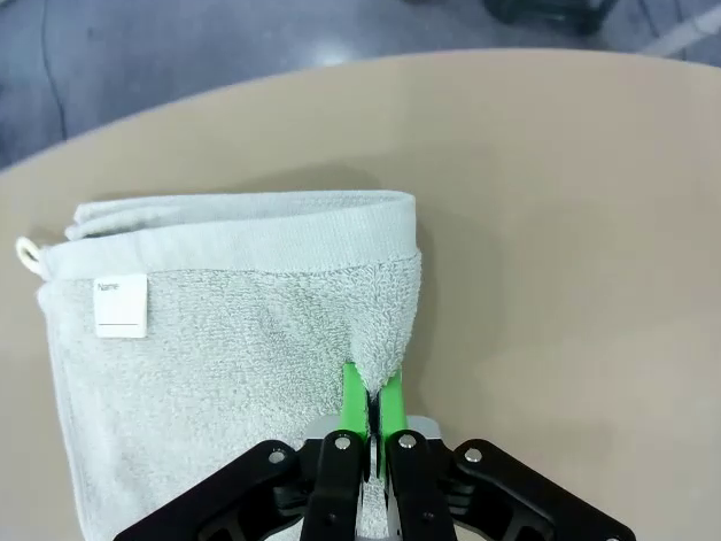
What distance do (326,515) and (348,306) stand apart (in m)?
0.072

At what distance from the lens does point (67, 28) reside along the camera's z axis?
105.2 cm

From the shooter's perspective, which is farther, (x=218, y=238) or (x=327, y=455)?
(x=218, y=238)

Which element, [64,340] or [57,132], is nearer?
[64,340]

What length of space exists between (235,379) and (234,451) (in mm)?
33

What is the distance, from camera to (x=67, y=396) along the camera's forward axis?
16.3 cm

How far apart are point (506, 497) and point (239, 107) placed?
0.543 ft

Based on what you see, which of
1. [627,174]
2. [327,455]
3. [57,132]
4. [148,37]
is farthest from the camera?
[57,132]

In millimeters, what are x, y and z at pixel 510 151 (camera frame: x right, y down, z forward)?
(58, -46, 149)

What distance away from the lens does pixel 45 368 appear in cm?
19.5

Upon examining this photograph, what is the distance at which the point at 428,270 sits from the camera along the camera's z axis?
16.0cm

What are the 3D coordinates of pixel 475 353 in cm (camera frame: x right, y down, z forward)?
(4.7, 3.4, 16.3)

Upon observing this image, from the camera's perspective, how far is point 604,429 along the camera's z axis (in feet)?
0.531

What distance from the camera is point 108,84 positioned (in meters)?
1.068

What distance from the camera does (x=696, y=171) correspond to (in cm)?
13.7

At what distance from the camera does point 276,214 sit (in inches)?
5.68

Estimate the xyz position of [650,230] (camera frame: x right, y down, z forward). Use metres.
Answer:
(0.123, -0.018, 0.146)

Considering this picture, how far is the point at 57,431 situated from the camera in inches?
7.99

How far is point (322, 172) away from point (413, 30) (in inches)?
39.01

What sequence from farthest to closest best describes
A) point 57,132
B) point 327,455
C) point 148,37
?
1. point 57,132
2. point 148,37
3. point 327,455

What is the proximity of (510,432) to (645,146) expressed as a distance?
138 millimetres

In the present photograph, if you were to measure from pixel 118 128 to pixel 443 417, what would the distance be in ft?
0.658

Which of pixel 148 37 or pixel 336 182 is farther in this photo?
pixel 148 37
